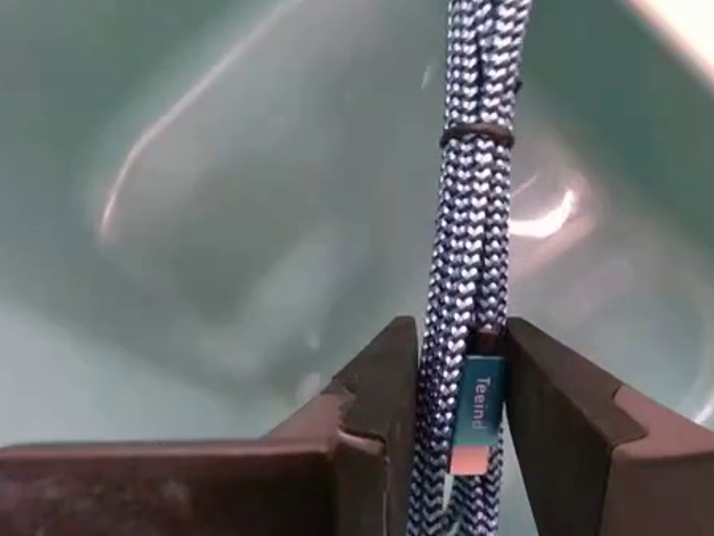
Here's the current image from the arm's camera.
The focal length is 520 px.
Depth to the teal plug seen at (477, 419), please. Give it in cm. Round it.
9 cm
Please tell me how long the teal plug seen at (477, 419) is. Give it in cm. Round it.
2 cm
